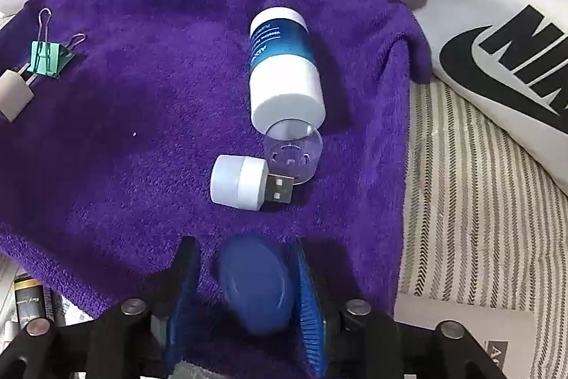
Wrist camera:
How much is the width of the bottle in m? -> 0.033 m.
In this picture, how far from the camera is the bottle in m? -> 0.139 m.
Find the distance between the towel at x=90, y=190 and the camera. Give it in m. -> 0.158 m.
